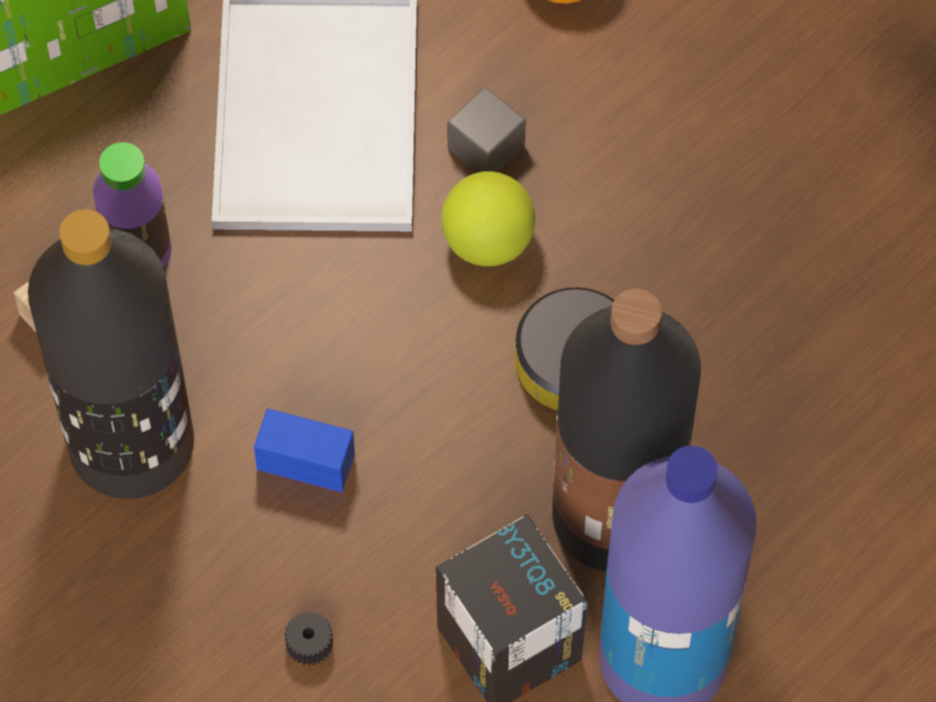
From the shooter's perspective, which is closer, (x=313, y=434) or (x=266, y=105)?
(x=313, y=434)

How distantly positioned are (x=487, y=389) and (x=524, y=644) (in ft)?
0.811

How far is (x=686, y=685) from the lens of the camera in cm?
215.5

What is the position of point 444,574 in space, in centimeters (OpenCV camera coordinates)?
(-1.5, 14.4, 213.5)

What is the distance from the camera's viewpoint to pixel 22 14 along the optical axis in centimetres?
231.2

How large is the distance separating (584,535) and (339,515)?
17.7 centimetres

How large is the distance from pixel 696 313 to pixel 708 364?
0.040 m

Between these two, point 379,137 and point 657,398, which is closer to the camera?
point 657,398

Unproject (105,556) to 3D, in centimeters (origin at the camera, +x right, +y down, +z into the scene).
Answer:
(-24.7, 14.0, 225.8)

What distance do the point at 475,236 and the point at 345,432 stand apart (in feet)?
0.556

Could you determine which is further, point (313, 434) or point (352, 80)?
point (352, 80)

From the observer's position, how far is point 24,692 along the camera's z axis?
2.216 m

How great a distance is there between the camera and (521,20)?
2.444m

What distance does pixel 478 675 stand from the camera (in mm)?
2190

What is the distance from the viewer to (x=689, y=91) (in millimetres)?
2418

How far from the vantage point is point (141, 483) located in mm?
2256

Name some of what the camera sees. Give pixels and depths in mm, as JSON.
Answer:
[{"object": "bottle", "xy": [618, 413], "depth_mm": 2037}]

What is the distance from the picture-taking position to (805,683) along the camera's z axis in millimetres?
2218
